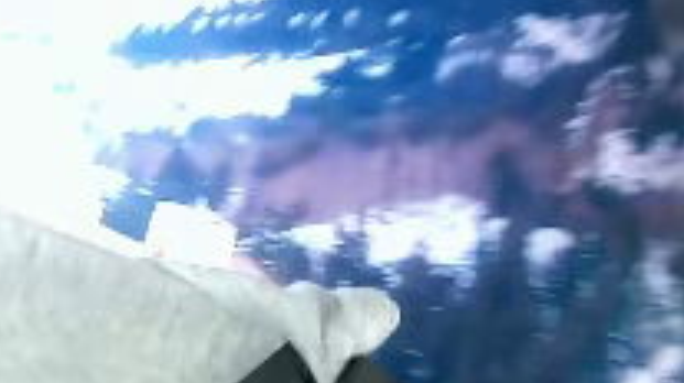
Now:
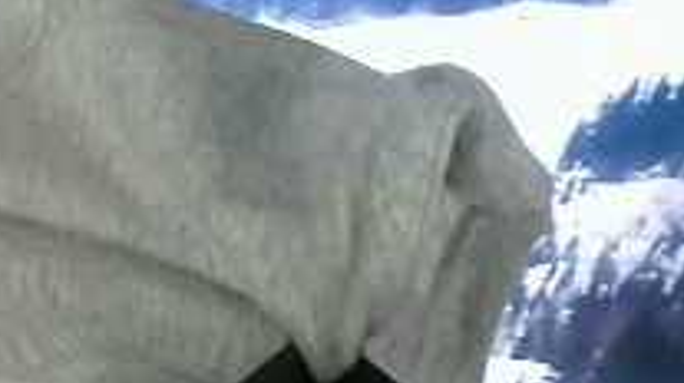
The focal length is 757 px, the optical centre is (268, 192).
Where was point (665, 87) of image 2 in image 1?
[250, 22]
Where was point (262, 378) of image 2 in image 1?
on the gripper
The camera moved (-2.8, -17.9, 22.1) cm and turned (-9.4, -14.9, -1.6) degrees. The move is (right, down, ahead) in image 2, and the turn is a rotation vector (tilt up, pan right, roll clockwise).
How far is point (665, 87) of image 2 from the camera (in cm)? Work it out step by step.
In image 1: (250, 22)
Lens distortion: small
Corrected for the turn = (250, 22) rotated by (9.4, 14.9, 1.6) degrees = (462, -120)
Disparity in y = -120 - 87 = -207 px
Pixels from centre = -120 - 192 = -312 px
Depth = (focal length * move down - pixels from centre * move ahead) / disparity = (757 * (-17.9) - (-312) * 22.1) / (-207) = (-13550.3 - (-6895.2)) / (-207) = -6655.1 / (-207) = 32.2 cm
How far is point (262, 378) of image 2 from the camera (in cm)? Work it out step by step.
In image 1: it moves with the camera, so can't triangulate
Depth by eye ≈ 16.0 cm
